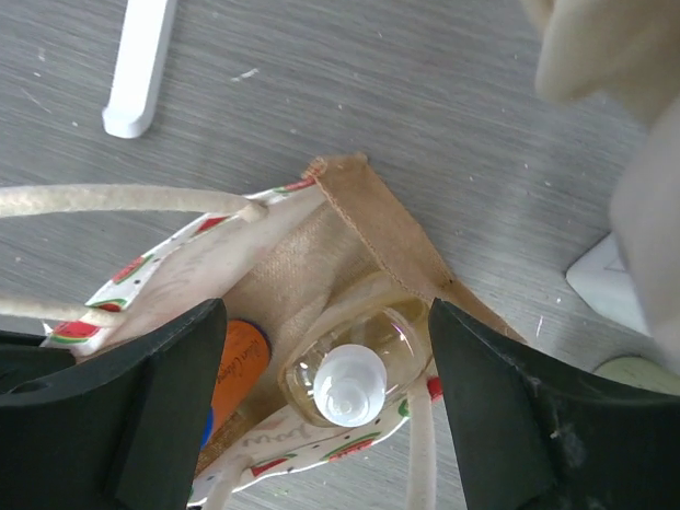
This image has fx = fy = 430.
nearer item, the spot at pixel 567,132 vs the spot at pixel 76,482: The spot at pixel 76,482
closer one (the spot at pixel 476,430, the spot at pixel 78,74): The spot at pixel 476,430
distance camera to the spot at pixel 565,181: 32.9 cm
the spot at pixel 556,184 range from camera: 33.0 cm
